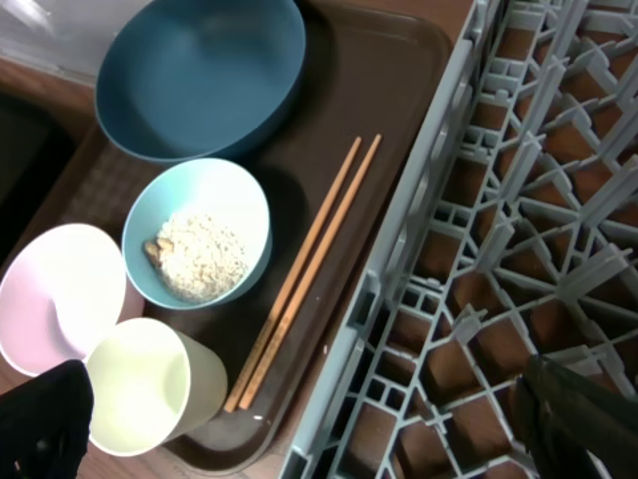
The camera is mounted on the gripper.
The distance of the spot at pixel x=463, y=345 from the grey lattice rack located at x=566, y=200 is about 12.6cm.
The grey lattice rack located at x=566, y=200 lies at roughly 30.8cm from the camera.
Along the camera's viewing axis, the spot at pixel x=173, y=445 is 31.1cm out.
